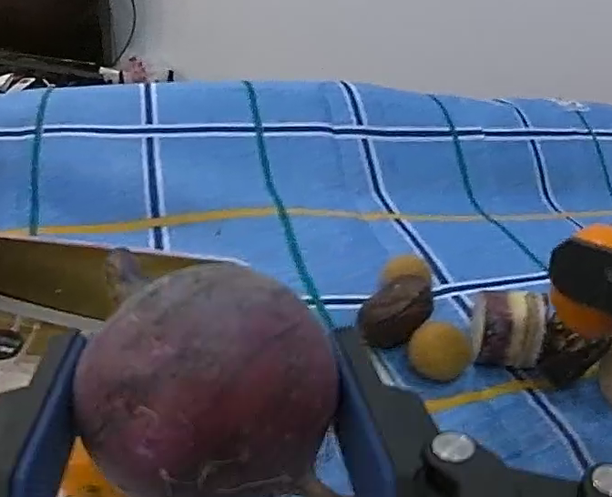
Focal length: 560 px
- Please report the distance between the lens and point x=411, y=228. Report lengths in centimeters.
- 35.7 cm
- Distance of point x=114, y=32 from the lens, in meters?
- 1.695 m
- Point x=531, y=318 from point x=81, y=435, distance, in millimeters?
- 206 mm
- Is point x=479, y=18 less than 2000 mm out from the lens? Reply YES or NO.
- YES
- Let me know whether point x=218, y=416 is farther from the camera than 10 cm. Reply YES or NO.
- NO
